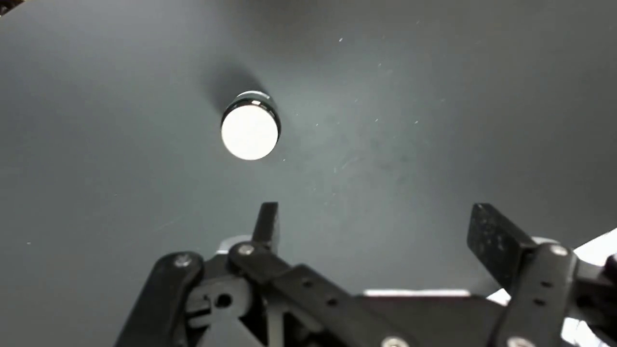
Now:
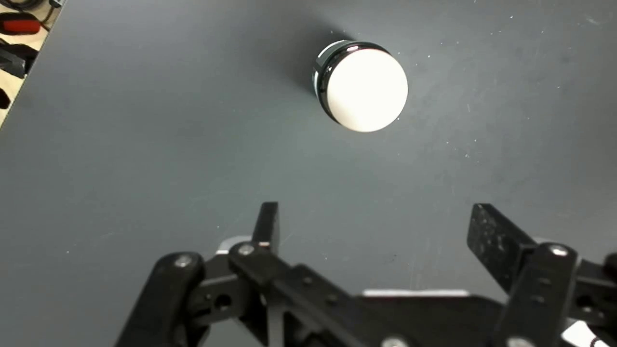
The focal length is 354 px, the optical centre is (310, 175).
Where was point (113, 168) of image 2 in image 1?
[39, 119]
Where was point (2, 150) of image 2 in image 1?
out of view
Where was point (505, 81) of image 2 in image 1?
[364, 161]
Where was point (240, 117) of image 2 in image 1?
[163, 117]
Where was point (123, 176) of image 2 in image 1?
[45, 128]
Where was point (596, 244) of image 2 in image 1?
hidden
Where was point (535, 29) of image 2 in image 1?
[390, 134]
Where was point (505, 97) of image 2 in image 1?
[361, 172]
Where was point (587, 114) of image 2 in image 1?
[412, 203]
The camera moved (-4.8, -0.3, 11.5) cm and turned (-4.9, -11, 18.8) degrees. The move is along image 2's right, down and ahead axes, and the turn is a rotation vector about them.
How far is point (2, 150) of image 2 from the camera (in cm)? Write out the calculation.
Match in image 1: out of view, so can't triangulate
Estimated depth ≈ 35.9 cm
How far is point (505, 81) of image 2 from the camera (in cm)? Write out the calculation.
Match in image 1: (364, 161)
Lens distortion: small
With the camera's turn undone = (364, 161) rotated by (4.9, 11, -18.8) degrees = (423, 100)
Parallax in x = 423 - 505 = -82 px
Pixels from centre = 423 - 310 = 113 px
Depth = (focal length × move right - pixels from centre × move ahead) / parallax = (354 × (-4.8) - 113 × 11.5) / (-82) = (-1699.2 - 1299.5) / (-82) = -2998.7 / (-82) = 36.6 cm
